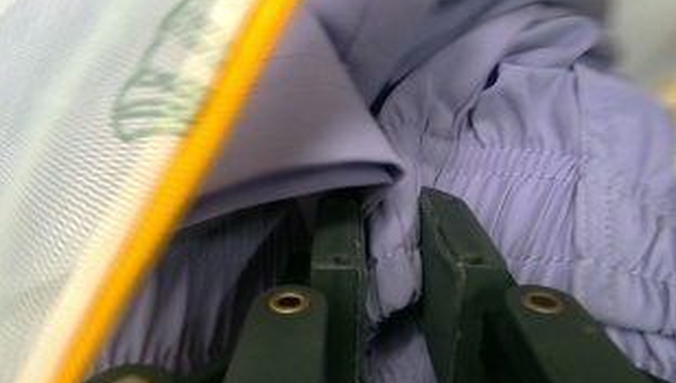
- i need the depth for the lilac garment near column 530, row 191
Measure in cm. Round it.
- 11 cm.
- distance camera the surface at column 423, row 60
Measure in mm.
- 127 mm.
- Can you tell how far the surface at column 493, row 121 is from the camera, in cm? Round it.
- 12 cm.
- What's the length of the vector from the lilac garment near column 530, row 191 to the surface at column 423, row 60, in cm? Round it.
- 4 cm.
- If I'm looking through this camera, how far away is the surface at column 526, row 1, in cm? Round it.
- 13 cm.
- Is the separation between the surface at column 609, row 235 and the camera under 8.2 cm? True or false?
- False.
